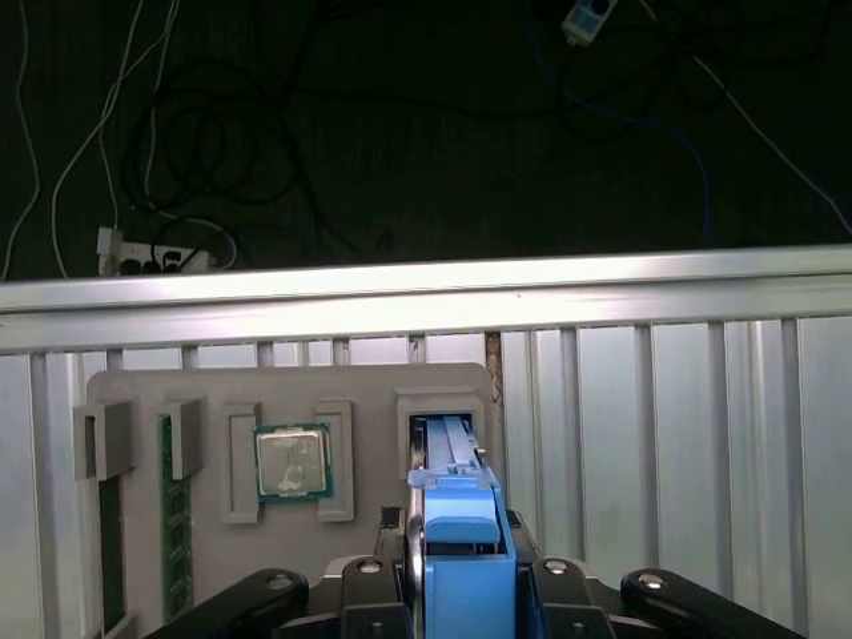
Operator: The processor chip at pixel (290,461) and the ribbed metal table at pixel (666,441): distance?
Robot: 196 millimetres
Operator: Can I get the width of the processor chip at pixel (290,461)?
Robot: 36 millimetres
Operator: Now find how far the disk at pixel (442,441) is from the grey holder tray at pixel (148,392).
Robot: 164 millimetres
